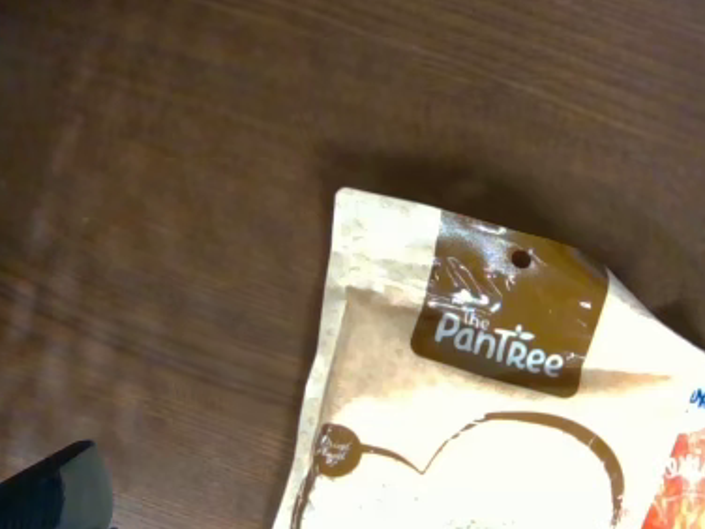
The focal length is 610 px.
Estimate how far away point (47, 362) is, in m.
0.274
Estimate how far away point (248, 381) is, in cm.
27.2
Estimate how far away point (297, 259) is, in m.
0.273
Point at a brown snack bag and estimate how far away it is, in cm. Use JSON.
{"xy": [501, 377], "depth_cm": 24.6}
